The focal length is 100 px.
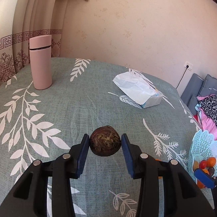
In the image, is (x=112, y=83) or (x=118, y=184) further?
(x=112, y=83)

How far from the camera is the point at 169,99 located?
1.333 feet

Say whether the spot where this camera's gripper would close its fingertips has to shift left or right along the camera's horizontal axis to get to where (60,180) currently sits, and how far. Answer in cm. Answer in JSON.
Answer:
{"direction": "left", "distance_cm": 2.6}

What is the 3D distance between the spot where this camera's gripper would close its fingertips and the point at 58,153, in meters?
0.10

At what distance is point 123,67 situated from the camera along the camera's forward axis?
454mm

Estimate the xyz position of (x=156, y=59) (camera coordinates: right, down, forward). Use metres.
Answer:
(0.539, -0.550, 0.963)

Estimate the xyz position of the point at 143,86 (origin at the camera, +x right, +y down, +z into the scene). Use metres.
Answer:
(0.102, -0.064, 0.284)

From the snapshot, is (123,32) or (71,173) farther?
(123,32)

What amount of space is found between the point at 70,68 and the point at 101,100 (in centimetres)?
20.7

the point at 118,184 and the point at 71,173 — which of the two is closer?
the point at 71,173

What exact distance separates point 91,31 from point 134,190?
108.2cm

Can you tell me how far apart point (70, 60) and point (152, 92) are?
0.36 meters

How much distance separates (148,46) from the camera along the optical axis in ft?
2.86

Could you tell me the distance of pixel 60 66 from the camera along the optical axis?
370mm

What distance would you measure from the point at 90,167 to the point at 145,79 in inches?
17.00

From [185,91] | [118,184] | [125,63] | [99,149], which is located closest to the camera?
[99,149]

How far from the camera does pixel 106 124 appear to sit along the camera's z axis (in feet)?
0.76

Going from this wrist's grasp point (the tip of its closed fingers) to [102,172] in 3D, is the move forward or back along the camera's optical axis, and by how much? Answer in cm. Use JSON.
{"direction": "forward", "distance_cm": 2.1}

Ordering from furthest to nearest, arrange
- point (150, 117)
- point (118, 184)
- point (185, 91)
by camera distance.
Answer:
1. point (185, 91)
2. point (150, 117)
3. point (118, 184)

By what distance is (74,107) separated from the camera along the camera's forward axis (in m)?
0.24

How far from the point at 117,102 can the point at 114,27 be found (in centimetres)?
87.1

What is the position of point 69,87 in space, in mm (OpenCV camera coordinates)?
(-120, -67, 298)

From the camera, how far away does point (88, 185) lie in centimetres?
12.9

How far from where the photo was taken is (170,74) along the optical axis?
108.5 cm

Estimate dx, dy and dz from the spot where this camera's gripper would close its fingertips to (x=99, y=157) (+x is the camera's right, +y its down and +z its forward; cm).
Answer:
(-1.1, 5.2, 4.3)

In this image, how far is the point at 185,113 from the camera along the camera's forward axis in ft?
1.18

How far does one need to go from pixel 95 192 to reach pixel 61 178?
0.11m
